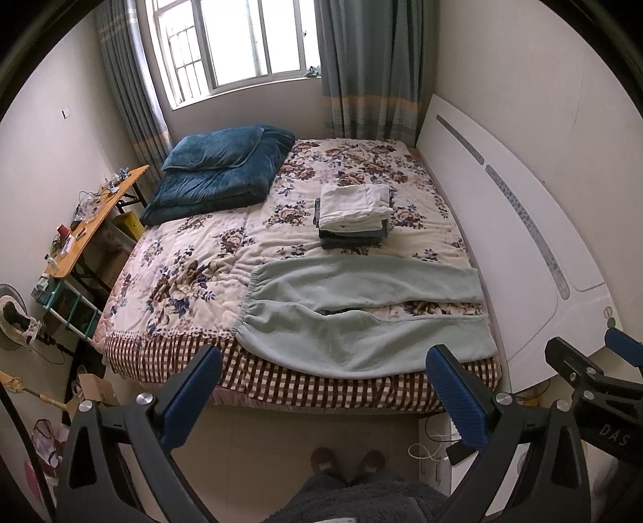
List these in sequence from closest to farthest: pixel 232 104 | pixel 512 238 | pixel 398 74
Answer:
1. pixel 512 238
2. pixel 398 74
3. pixel 232 104

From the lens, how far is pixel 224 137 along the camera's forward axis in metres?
1.283

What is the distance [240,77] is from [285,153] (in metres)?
0.934

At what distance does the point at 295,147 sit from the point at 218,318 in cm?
132.1

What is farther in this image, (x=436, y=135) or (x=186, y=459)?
(x=436, y=135)

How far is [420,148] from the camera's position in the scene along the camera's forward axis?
152.9cm

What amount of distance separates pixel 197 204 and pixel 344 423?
1.355 metres

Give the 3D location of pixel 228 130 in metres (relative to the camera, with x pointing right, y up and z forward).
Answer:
(-0.619, 0.943, 1.328)

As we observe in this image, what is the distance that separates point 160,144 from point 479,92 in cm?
243.7

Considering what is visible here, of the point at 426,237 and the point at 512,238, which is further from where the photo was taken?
the point at 426,237

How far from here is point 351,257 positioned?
35.95 inches

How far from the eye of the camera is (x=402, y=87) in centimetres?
131.4

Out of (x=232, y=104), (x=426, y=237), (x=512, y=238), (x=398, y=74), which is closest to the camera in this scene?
(x=512, y=238)

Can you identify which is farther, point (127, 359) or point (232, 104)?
point (232, 104)

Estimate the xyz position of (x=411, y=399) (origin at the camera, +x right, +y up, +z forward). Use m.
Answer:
(0.259, -0.366, 0.613)

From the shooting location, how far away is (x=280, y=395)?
642 mm

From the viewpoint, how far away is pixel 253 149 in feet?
4.210

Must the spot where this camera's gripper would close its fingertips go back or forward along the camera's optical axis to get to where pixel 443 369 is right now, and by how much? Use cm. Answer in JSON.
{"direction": "back", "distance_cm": 2.6}

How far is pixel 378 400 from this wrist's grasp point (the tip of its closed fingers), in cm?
60.4

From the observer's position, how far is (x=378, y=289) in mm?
828

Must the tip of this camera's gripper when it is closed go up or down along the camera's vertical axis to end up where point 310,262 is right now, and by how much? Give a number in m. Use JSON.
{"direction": "up", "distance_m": 0.078}

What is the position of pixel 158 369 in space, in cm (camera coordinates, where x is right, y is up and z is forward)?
(-59.2, -34.6, 69.0)

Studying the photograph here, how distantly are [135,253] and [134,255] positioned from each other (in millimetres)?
20

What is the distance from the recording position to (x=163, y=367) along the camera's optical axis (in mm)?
692

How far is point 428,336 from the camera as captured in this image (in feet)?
2.339

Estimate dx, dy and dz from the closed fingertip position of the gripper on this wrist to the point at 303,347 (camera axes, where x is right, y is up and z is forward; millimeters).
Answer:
(-59, -189, 585)

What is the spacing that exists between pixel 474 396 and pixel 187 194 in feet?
4.897
